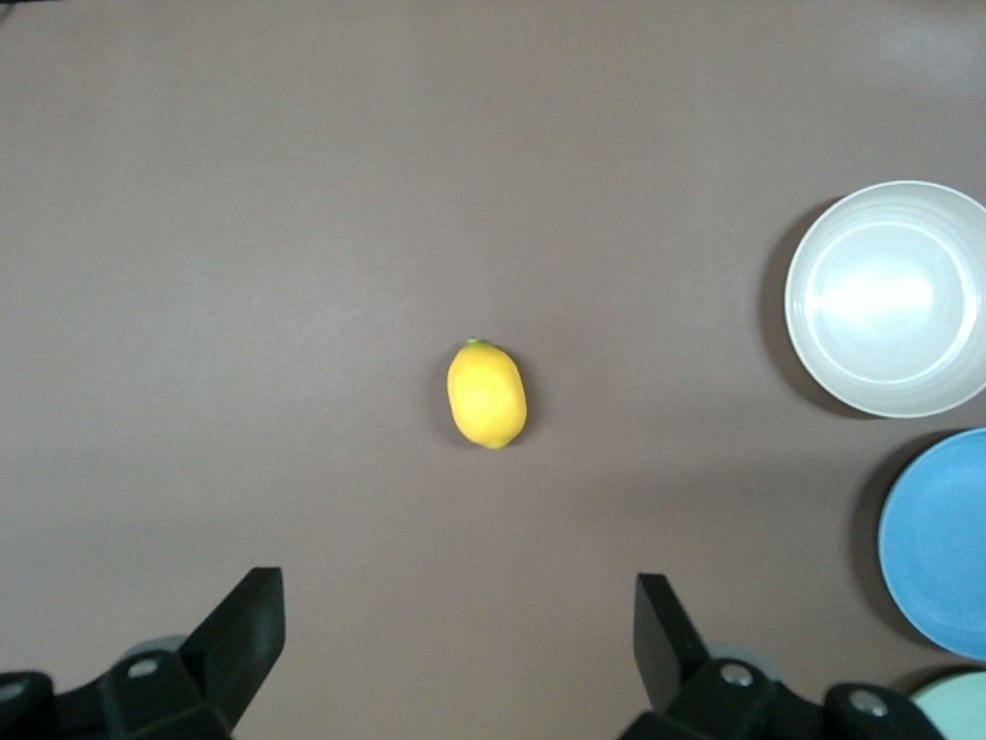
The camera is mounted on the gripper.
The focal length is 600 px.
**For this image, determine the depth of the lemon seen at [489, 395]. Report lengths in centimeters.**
The camera is separated from the lemon seen at [489, 395] by 46.8 cm.

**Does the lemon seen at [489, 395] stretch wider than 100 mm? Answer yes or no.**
No

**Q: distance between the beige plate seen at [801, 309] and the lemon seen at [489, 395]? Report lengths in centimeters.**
A straight line from the beige plate seen at [801, 309] to the lemon seen at [489, 395] would be 28.0 cm long.

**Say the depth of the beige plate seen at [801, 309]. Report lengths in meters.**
The distance from the camera to the beige plate seen at [801, 309] is 0.509 m.

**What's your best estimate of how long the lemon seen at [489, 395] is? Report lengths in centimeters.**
Taking its longest dimension, the lemon seen at [489, 395] measures about 9.4 cm.

